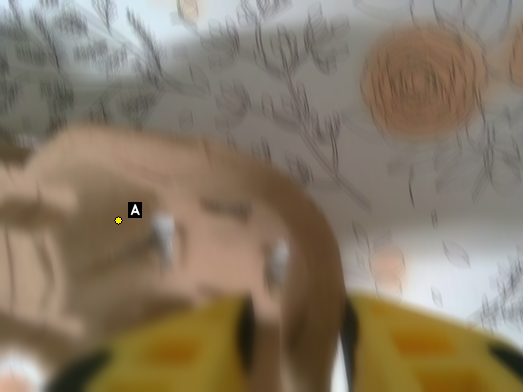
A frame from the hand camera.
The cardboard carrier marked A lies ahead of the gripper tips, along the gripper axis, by 1.5 in.
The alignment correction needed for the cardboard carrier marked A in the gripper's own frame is 2.5 in to the left and 0.1 in up.
